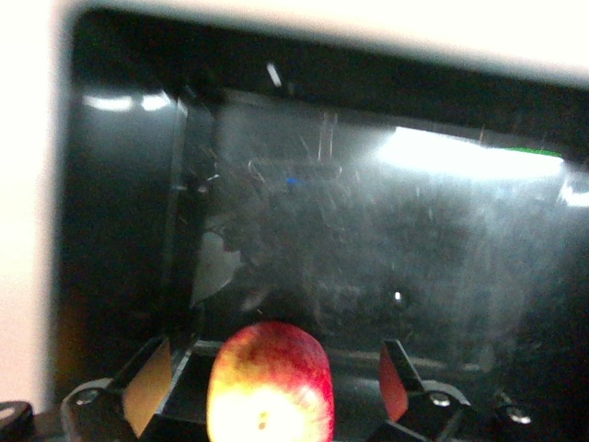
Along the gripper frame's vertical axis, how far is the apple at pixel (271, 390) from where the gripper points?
Jog 1.7 cm down.
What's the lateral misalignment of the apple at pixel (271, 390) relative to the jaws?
It's 0.2 cm left.
